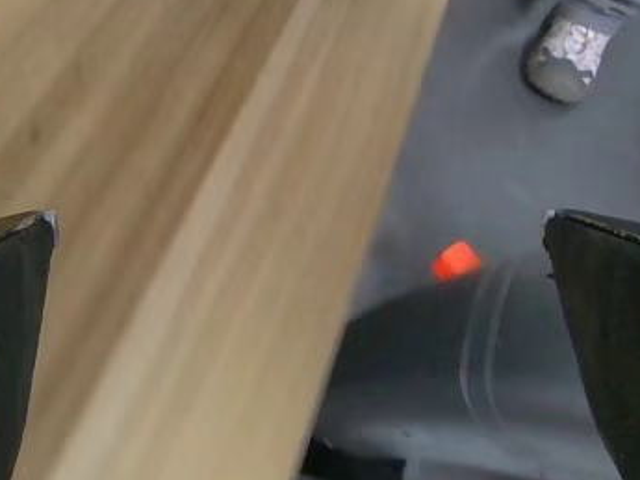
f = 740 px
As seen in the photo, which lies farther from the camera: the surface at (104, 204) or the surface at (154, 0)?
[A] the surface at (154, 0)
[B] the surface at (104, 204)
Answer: A
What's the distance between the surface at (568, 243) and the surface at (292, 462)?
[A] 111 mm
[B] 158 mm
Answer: A
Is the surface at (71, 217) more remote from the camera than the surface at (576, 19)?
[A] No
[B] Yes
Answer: A
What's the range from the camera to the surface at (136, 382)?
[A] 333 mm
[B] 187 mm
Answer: B
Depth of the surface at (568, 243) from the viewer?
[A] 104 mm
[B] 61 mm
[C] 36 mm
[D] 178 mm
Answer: A
